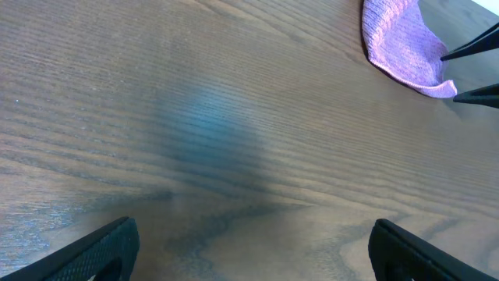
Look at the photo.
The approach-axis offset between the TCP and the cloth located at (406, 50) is 0.306 meters.
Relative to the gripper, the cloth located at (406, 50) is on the right.
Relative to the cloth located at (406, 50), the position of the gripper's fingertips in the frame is lower.
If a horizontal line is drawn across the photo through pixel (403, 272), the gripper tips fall above it.
